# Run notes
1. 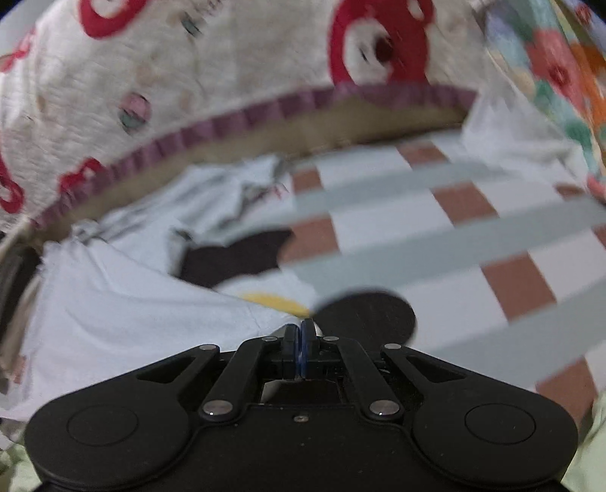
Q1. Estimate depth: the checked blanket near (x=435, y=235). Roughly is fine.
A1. The depth is 27 cm.

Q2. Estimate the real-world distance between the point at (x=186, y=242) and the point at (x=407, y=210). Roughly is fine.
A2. Straight line: 30 cm.

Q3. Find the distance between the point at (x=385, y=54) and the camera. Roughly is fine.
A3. That's 31 cm.

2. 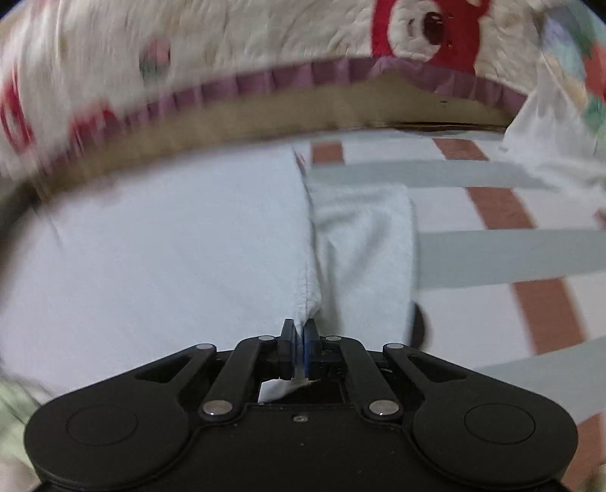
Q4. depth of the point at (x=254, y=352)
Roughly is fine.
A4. 9 cm from the camera.

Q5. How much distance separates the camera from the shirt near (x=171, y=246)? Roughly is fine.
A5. That's 28 cm.

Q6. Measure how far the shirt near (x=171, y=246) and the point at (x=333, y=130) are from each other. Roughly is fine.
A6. 30 cm

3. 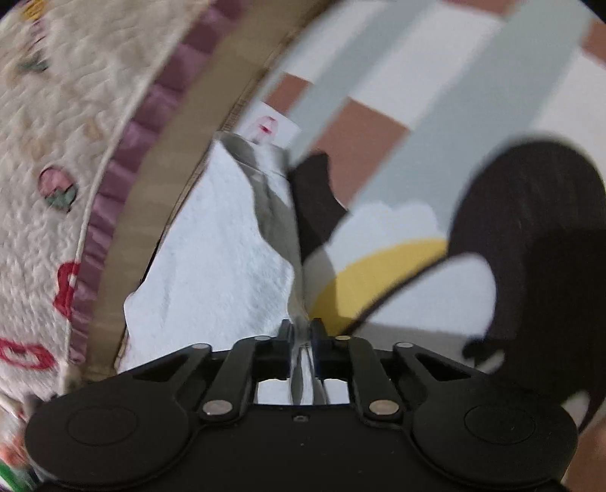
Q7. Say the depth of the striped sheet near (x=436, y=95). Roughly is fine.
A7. The depth is 15 cm.

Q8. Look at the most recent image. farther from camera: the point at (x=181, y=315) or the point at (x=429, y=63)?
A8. The point at (x=181, y=315), it's more distant.

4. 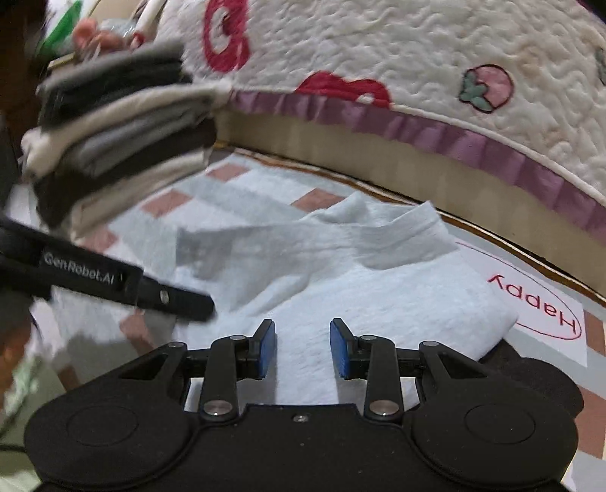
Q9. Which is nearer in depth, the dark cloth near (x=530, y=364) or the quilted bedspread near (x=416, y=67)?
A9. The dark cloth is in front.

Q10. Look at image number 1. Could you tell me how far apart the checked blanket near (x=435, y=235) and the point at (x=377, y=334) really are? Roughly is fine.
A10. About 13 cm, straight-line.

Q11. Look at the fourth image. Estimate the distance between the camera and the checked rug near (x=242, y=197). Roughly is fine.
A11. Around 41 cm.

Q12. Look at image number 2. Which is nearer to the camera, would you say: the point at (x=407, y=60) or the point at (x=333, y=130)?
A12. That would be the point at (x=407, y=60).

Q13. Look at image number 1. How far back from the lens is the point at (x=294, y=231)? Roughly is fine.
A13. It's about 34 cm away.

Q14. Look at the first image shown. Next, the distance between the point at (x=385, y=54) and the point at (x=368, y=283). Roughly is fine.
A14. That's roughly 33 cm.

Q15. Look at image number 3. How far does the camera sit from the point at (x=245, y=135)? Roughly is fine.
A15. Looks like 30 cm.

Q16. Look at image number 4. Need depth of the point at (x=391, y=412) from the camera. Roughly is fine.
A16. Maybe 5 cm.

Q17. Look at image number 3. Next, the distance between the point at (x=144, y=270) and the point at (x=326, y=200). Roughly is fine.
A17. About 40 cm apart.

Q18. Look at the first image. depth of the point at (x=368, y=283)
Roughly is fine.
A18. About 26 cm.

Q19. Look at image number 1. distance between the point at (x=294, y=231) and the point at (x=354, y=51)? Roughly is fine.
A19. Estimated: 27 cm.

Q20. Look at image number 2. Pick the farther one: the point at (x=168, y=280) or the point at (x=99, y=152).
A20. Looks like the point at (x=99, y=152).

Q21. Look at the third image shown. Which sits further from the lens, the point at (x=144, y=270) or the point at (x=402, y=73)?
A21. That's the point at (x=144, y=270).

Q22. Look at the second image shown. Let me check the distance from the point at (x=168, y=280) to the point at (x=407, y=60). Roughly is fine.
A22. ~38 cm

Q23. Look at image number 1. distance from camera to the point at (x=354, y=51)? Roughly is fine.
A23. 31 cm.

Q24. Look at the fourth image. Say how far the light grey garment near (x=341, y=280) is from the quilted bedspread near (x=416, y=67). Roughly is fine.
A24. 31 cm or so.

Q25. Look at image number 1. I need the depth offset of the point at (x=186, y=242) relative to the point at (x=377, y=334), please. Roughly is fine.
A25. Roughly 16 cm farther from the camera.

